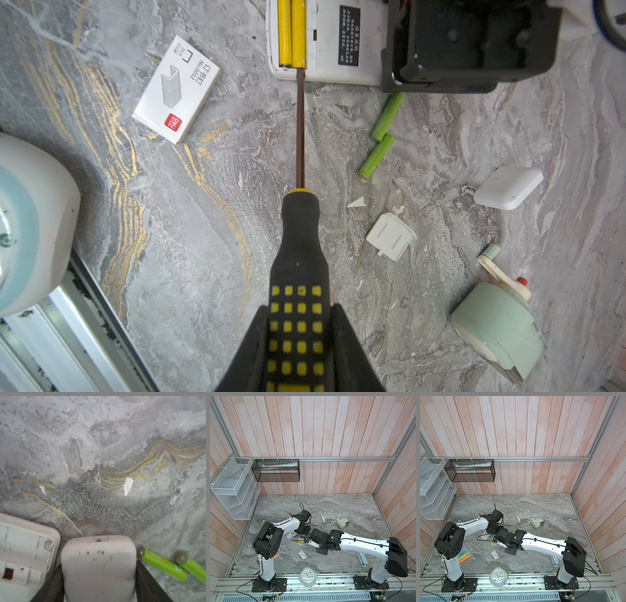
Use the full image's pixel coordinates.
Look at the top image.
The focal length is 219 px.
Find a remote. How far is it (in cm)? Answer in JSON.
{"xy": [327, 51], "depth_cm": 16.4}
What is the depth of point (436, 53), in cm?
9.7
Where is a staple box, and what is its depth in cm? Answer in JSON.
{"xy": [176, 90], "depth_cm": 14.3}
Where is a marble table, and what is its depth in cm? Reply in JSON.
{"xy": [203, 220], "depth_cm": 17.7}
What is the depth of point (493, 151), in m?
0.25
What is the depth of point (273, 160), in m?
0.18
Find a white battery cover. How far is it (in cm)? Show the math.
Pixel: (390, 236)
Edges: (378, 250), (402, 221)
Span in the image = sqrt((402 - 378)^2 + (250 - 221)^2) = 38 px
Actual span ≈ 3.8 cm
Distance from the camera = focal length * actual span / span in the image = 219 * 3.8 / 38 = 21.9 cm
